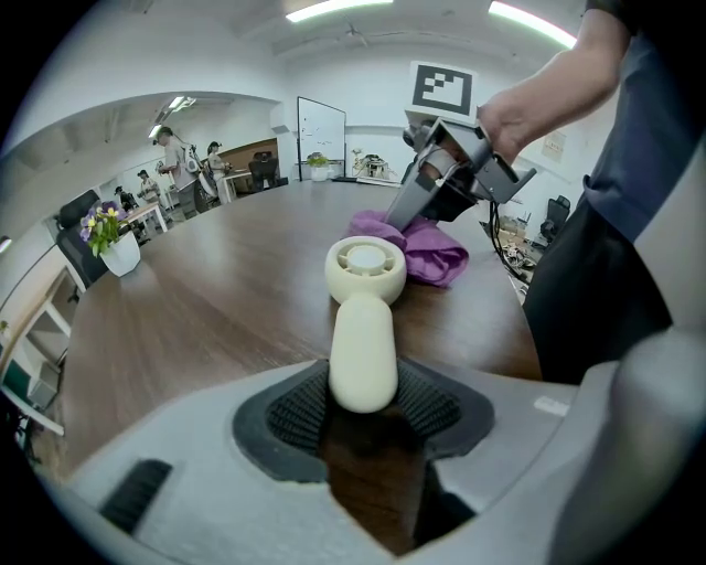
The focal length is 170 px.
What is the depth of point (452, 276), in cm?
17.3
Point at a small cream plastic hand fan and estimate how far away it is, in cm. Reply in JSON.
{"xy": [365, 277], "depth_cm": 11.5}
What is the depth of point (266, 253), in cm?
22.4
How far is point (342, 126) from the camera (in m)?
2.356
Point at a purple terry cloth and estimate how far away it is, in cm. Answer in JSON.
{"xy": [425, 249], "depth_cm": 17.0}
